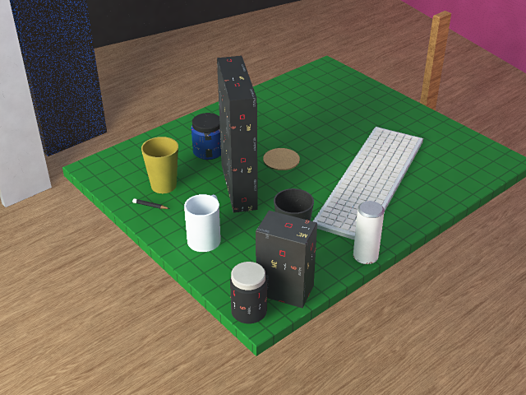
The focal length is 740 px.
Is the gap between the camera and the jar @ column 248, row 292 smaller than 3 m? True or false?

true

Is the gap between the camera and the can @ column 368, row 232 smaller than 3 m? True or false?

true

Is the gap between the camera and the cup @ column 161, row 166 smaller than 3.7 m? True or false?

true

